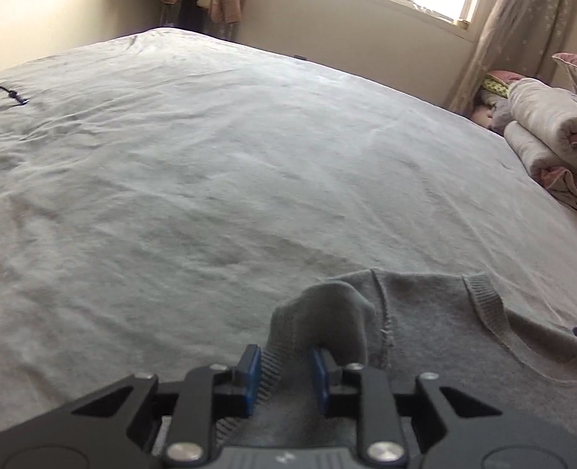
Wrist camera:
The image puts pixel x=260, y=271 at a depth of 9 inches.
The Euclidean distance from pixel x=424, y=153 to pixel x=225, y=226 measures 18 inches.
In this image, pixel x=423, y=25 is behind pixel x=254, y=78 by roughly 42 inches.
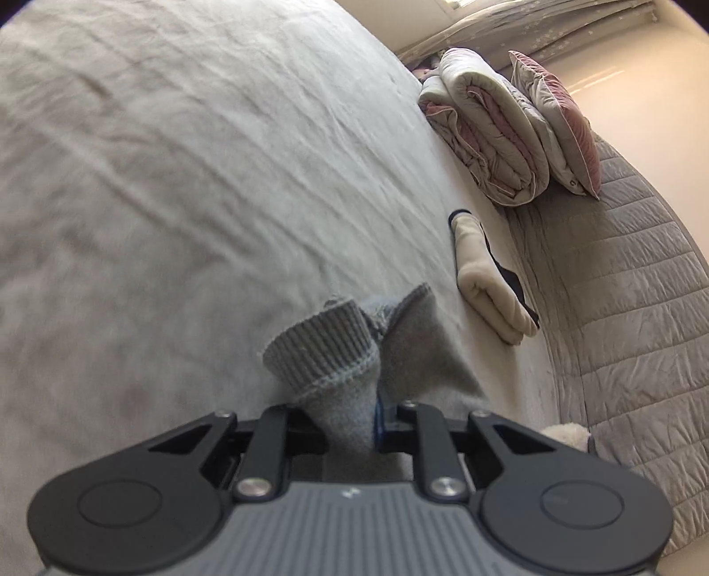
The image puts pixel x=81, y=422 at a depth of 4 inches.
The Euclidean distance from pixel x=135, y=177 to pixel x=328, y=152 measures 9 inches.
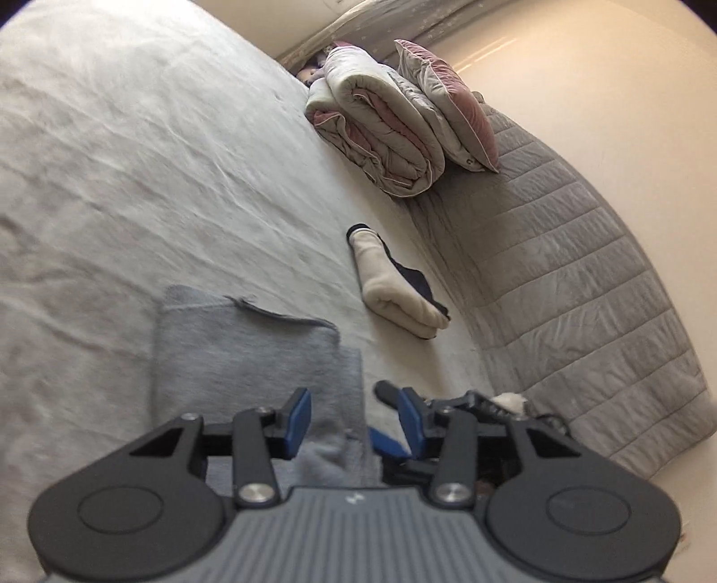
The image puts pixel x=588, y=85 at a depth of 40 inches.
The Euclidean distance from pixel x=177, y=71 to pixel x=170, y=318 measures 20 inches.
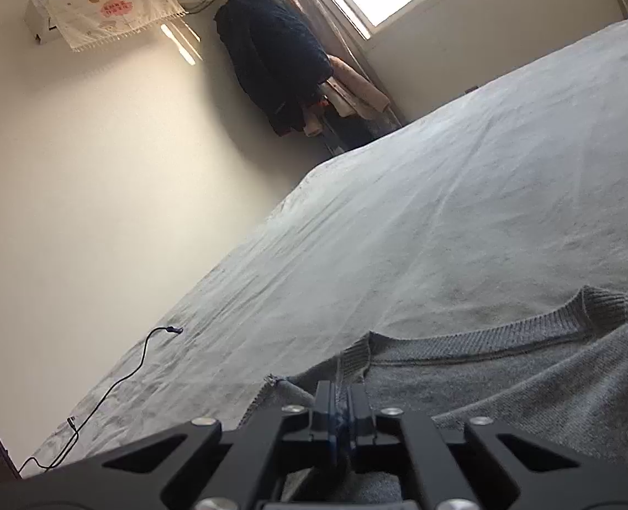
The image puts pixel x=275, y=112 at a depth of 92 inches.
The Euclidean distance from pixel x=589, y=57 to pixel x=227, y=200 measures 73 inches.
